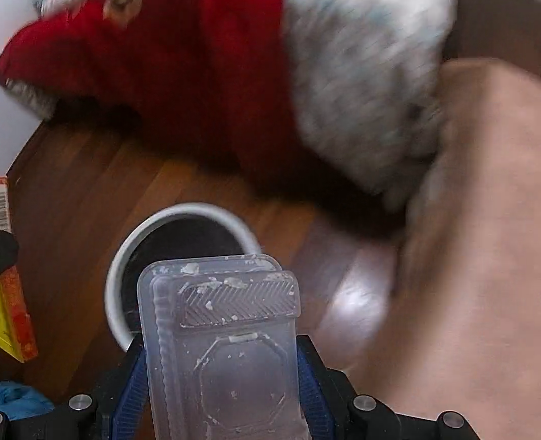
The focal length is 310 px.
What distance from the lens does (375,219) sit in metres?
0.684

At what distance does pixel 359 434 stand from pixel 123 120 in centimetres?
122.0

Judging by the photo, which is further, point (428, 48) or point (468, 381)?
point (428, 48)

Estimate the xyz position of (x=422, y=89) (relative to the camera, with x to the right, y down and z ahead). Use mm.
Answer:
(199, -171, 348)

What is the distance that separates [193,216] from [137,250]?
10.8cm

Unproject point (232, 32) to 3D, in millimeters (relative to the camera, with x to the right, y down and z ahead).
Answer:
(-45, -281, 408)

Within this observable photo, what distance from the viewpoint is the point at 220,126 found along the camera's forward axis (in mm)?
636

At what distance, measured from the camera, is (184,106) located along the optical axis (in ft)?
2.067

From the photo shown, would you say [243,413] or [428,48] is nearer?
[243,413]

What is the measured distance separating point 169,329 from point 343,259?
1.942 ft

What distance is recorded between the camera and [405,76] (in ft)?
1.112

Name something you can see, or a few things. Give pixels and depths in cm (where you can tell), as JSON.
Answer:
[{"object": "clear plastic clamshell container", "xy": [224, 373]}, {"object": "white-rimmed waste bin", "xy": [123, 272], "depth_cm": 45.7}]

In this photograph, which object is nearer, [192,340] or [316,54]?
[192,340]

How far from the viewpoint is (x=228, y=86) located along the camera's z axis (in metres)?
0.491

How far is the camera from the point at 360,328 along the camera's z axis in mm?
592

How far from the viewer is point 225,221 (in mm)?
442

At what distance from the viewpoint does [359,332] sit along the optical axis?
23.17 inches

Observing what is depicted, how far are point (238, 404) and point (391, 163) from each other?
17.79 inches
